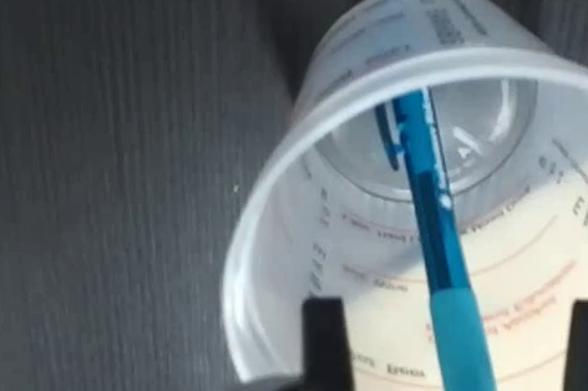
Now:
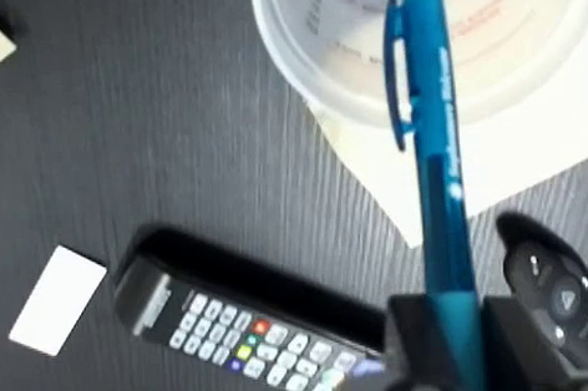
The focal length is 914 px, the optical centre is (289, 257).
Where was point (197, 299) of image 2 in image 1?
out of view
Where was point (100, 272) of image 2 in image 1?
out of view
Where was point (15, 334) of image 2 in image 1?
out of view
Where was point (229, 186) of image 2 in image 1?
out of view
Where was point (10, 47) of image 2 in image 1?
out of view
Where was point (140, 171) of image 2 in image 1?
out of view
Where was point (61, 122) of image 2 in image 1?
out of view
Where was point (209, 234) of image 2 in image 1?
out of view
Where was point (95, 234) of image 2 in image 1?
out of view
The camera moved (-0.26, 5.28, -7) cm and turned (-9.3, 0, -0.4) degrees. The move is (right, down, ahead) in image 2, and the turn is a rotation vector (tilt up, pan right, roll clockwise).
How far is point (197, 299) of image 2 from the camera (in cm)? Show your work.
In image 1: out of view, so can't triangulate
Estimated depth ≈ 41.8 cm
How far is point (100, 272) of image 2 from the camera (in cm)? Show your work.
In image 1: out of view, so can't triangulate
Estimated depth ≈ 43.9 cm
